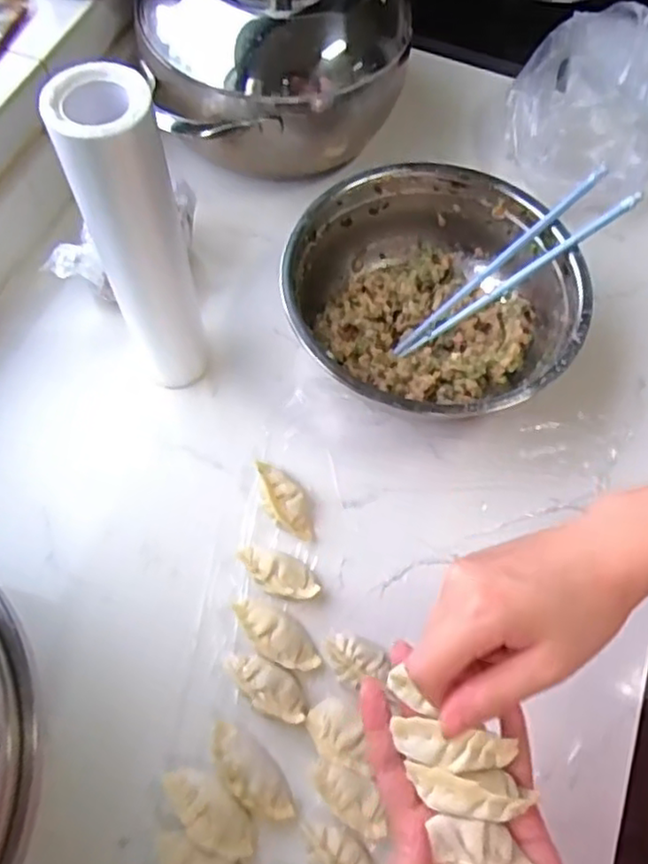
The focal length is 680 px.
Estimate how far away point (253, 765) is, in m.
0.426
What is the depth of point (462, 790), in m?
0.321
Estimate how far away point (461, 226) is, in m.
0.505
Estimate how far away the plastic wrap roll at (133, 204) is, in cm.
45.5
